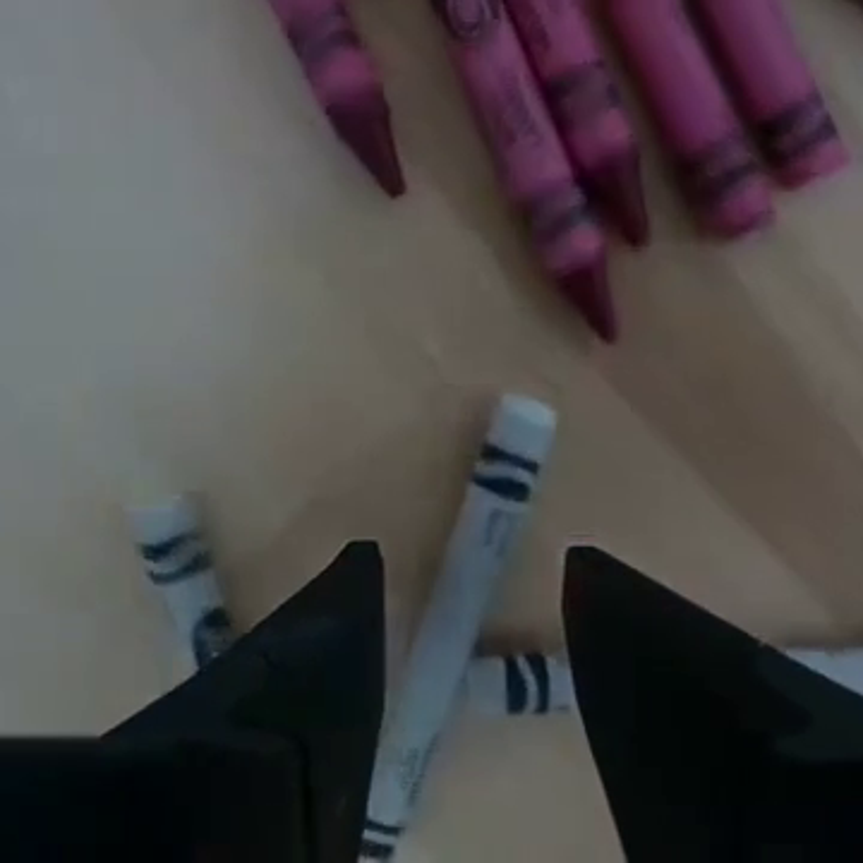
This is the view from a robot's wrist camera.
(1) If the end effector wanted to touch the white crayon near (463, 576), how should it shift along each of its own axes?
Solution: 0.3 cm to the left, then 0.5 cm down, then 0.6 cm forward
